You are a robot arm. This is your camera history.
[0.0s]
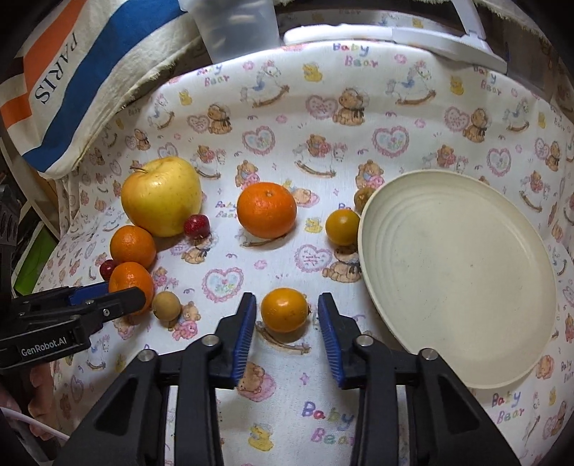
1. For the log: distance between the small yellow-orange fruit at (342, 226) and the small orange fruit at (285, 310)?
~7.6 cm
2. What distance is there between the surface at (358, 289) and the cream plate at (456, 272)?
~8.1 cm
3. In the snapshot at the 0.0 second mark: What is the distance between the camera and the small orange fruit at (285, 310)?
~12.0 cm
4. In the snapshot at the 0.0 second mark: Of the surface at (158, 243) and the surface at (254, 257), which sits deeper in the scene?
The surface at (158, 243)
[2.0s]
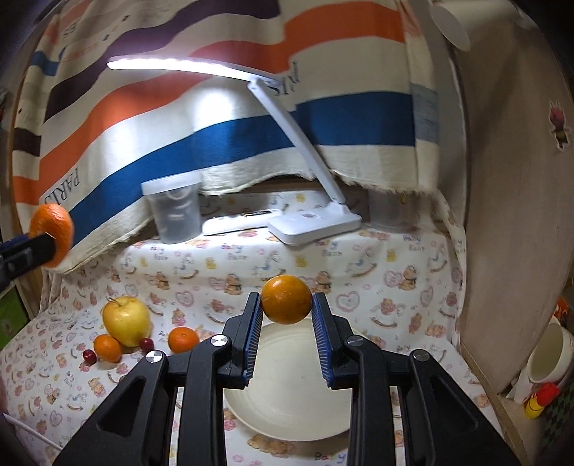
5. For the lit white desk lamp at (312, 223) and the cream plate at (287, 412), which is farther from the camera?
The lit white desk lamp
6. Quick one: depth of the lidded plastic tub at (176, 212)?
~31.1 cm
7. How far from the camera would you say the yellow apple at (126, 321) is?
~25.9 cm
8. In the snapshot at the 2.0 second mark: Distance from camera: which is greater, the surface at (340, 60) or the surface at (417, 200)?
The surface at (417, 200)
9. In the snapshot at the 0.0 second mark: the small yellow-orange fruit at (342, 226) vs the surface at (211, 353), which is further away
The small yellow-orange fruit at (342, 226)
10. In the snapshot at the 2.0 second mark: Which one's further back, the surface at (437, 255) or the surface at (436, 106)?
The surface at (437, 255)
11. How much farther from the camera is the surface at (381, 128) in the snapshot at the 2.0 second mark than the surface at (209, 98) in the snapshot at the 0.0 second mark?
2.8 cm
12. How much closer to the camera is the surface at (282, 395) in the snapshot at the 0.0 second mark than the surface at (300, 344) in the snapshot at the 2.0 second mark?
18.3 cm
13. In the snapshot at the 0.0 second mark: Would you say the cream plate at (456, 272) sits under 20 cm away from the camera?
Yes
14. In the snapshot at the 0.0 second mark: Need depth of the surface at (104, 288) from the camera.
~14.9 cm
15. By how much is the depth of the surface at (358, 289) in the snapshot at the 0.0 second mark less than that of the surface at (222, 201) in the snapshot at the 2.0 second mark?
26.6 cm
